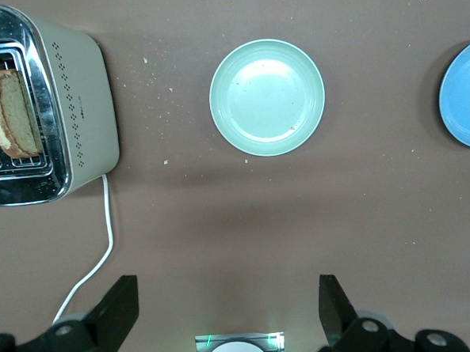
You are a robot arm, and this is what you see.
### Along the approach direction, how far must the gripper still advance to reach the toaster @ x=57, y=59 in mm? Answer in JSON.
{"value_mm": 246}

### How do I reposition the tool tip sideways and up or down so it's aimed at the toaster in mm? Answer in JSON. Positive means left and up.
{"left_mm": 238, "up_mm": 178}

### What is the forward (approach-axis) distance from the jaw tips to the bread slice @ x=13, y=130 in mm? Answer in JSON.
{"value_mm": 195}

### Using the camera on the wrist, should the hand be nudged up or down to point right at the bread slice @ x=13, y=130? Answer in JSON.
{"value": "up"}

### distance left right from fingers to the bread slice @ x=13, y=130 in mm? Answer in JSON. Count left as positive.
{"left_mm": 262}

